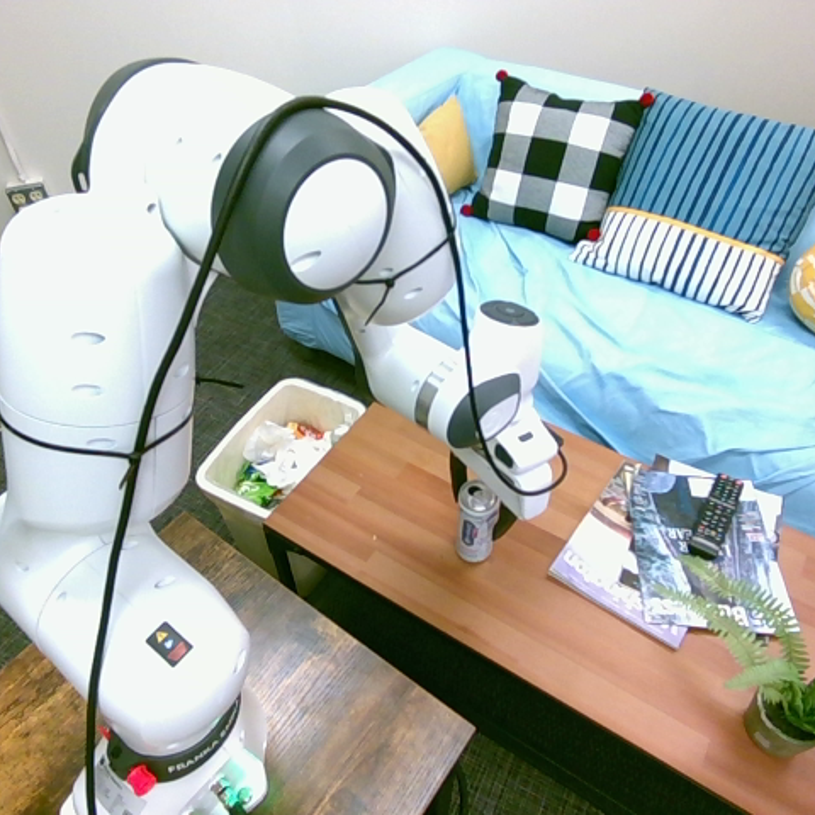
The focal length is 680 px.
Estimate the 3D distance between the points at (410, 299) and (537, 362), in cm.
28.4
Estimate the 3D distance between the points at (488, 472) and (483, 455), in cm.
2.3
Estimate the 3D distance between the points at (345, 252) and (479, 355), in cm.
38.0
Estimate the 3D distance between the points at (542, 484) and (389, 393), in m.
0.222
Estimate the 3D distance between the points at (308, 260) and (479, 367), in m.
0.387
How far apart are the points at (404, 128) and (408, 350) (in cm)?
32.1
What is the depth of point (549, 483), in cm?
81.7
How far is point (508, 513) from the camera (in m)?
0.880
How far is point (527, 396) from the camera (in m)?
0.792
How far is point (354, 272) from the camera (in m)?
0.369
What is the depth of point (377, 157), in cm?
36.2
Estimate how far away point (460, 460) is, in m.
0.944
